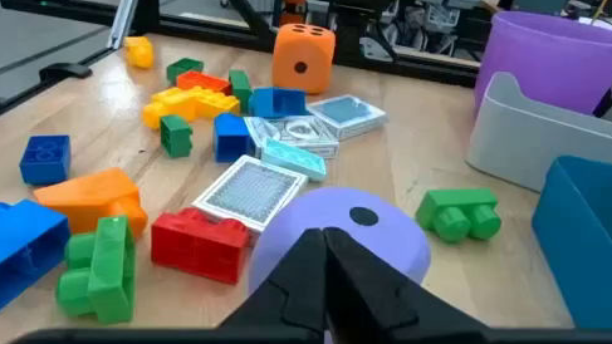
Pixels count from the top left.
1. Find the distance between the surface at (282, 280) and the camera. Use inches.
Approximately 2.9 in
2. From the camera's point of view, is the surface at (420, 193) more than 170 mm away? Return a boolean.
True
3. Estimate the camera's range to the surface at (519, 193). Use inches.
Approximately 17.3 in
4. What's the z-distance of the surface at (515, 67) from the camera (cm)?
Approximately 55.6 cm
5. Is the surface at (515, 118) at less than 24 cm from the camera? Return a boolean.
False
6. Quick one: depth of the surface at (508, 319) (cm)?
Approximately 29.2 cm
